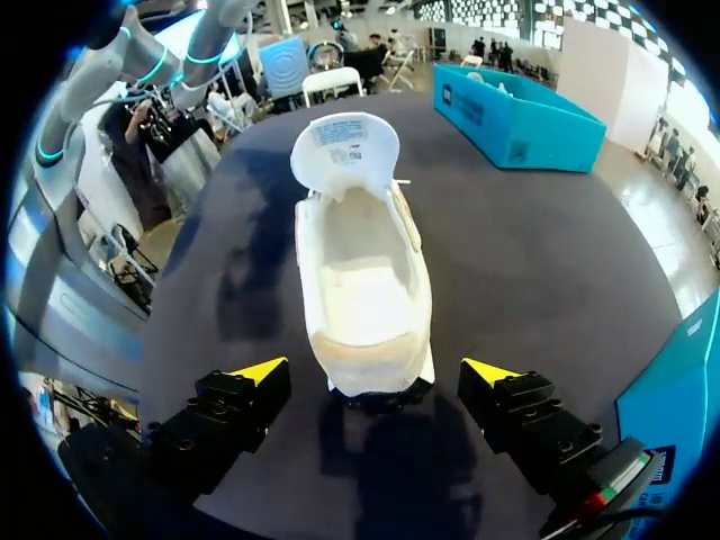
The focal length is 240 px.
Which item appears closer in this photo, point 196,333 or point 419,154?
point 196,333

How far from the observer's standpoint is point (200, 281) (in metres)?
0.283

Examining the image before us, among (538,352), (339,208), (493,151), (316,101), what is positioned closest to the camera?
(339,208)

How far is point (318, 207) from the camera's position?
0.496ft

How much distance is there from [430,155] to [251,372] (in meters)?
0.427

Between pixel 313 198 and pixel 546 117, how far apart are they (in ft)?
1.331

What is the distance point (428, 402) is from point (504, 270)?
0.548 feet

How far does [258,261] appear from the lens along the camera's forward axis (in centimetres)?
28.9

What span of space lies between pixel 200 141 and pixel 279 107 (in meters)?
1.861

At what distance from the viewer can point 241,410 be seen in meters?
0.060

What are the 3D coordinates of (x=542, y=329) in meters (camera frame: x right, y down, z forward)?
(0.178, 0.056, 0.202)

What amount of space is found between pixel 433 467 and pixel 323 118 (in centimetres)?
27.5

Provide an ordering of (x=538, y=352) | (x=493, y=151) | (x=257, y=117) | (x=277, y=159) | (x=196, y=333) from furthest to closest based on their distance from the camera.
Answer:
(x=257, y=117) > (x=277, y=159) > (x=493, y=151) > (x=196, y=333) > (x=538, y=352)

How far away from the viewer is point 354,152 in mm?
138

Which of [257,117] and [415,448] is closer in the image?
[415,448]

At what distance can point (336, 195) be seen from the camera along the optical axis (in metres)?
0.155

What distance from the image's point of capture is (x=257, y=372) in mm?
85

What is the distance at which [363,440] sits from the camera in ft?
0.560

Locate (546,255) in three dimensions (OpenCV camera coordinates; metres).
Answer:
(0.221, -0.027, 0.248)

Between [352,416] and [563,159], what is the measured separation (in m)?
0.560

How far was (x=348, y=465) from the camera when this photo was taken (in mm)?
158

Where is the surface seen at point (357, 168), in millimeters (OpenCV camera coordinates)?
(-12, -72, 146)

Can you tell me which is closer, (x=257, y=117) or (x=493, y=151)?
(x=493, y=151)
